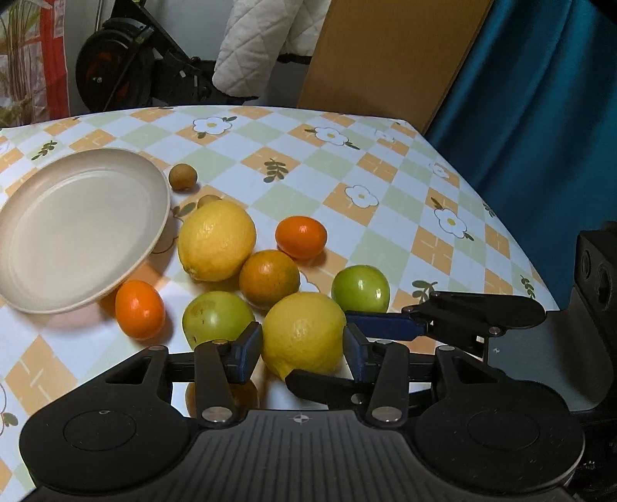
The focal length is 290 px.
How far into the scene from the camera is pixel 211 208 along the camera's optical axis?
0.200m

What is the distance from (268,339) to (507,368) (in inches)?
5.23

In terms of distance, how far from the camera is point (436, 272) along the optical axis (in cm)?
29.2

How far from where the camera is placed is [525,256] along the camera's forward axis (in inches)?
14.82

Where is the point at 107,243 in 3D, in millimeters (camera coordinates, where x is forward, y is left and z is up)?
(206, 165, 16)

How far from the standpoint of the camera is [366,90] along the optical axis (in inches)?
22.05

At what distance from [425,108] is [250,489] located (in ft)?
2.362

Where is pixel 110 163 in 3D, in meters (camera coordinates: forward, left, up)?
(0.244, 0.201, 0.104)

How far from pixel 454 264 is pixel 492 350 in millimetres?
210

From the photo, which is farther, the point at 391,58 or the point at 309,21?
the point at 309,21

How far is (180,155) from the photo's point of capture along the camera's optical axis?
11.94 inches

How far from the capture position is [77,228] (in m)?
0.204

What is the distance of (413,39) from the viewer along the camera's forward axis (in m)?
0.438

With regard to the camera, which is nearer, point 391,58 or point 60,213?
point 60,213

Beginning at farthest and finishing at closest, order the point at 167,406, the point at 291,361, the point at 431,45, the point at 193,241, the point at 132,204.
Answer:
the point at 431,45 → the point at 132,204 → the point at 193,241 → the point at 291,361 → the point at 167,406

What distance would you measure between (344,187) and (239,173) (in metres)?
0.126

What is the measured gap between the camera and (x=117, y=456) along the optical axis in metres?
0.038

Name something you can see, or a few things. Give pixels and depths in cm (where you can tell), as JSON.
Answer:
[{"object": "empty cream plate", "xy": [77, 232], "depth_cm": 20.2}, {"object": "small brown fruit", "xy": [182, 177], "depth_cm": 25.6}, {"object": "checked tablecloth", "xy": [386, 185], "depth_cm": 36.5}, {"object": "blue curtain", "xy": [540, 116]}, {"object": "bigger lemon", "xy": [216, 239], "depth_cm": 19.1}]
